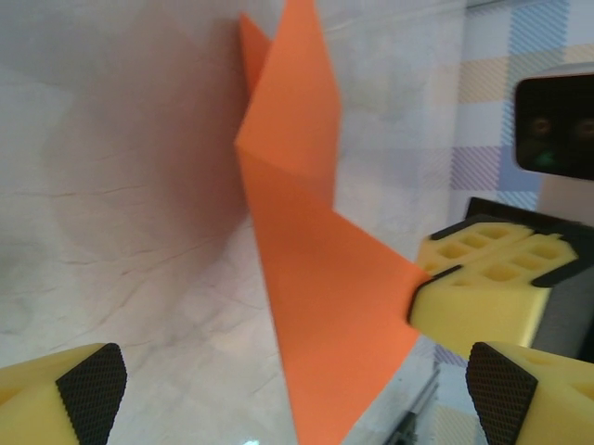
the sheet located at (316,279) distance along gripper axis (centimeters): 2.4
